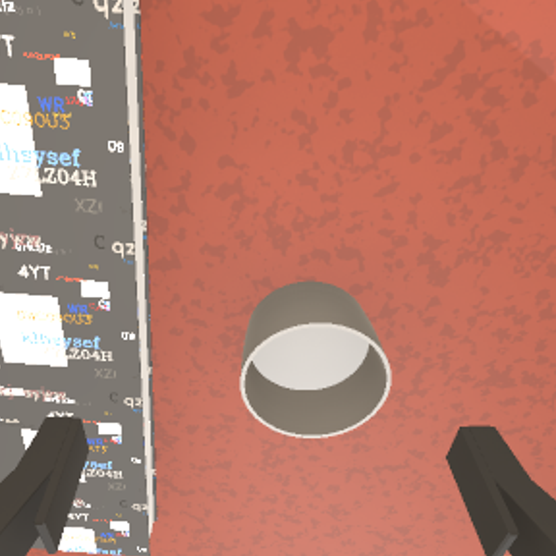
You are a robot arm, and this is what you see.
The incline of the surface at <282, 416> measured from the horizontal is 88 deg.
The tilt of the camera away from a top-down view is 28 deg.
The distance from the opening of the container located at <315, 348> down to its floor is 2 cm.
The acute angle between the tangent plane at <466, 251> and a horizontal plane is 0 deg.
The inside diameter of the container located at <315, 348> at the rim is 5 cm.
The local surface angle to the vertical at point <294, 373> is 90 deg.
